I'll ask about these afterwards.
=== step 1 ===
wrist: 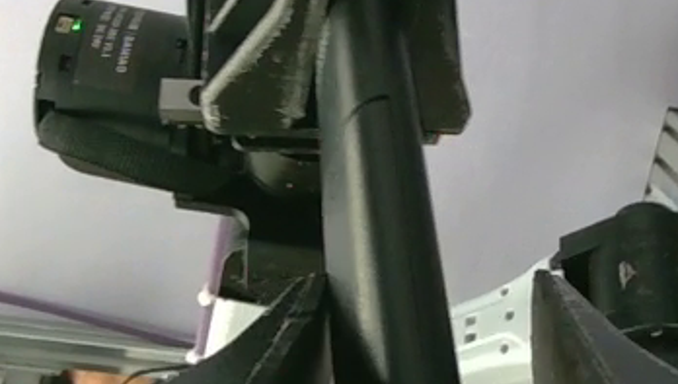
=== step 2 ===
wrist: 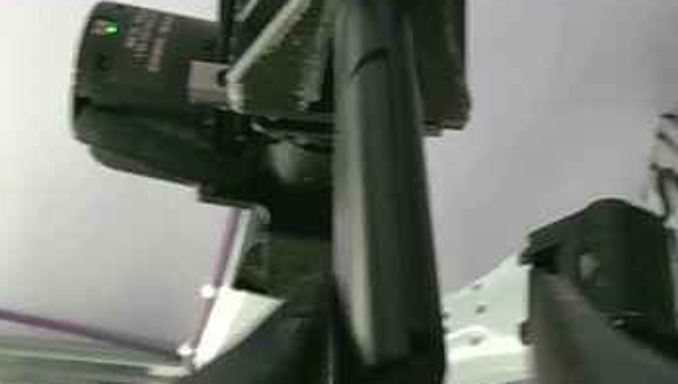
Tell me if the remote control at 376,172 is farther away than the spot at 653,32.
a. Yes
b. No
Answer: b
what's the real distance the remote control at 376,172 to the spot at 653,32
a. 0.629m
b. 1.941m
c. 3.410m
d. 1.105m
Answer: a
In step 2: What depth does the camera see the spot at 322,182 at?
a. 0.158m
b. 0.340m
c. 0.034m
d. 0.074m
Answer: b
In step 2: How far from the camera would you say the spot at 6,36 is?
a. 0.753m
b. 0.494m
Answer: a
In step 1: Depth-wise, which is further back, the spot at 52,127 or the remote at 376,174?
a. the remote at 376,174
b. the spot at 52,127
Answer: b
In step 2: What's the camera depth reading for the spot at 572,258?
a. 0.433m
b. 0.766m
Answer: a
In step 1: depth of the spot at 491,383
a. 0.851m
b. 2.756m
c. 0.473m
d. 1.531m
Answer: c
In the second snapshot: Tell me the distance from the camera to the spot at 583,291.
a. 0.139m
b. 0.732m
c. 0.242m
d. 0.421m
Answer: d
